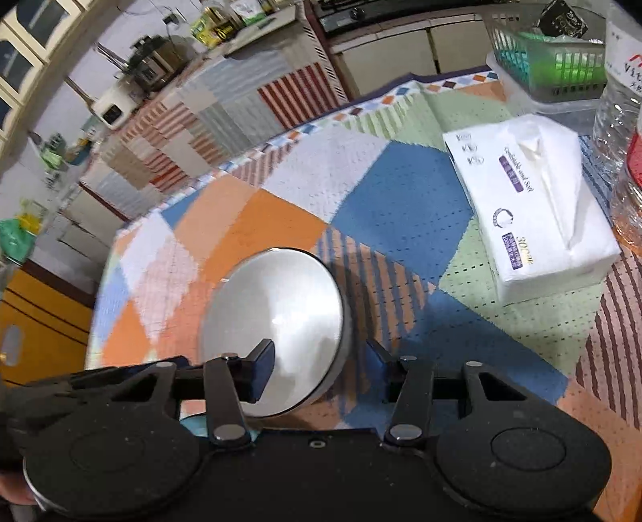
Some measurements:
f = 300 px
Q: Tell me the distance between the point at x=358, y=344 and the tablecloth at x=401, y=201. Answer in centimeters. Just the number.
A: 13.4
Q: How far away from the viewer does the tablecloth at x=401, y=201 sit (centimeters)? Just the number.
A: 26.1
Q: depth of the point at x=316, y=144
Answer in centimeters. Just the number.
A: 34.8
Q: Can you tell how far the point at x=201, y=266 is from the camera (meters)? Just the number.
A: 0.349
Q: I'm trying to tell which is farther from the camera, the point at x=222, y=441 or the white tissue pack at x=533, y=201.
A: white tissue pack at x=533, y=201
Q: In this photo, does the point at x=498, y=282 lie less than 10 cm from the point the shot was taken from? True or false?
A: false
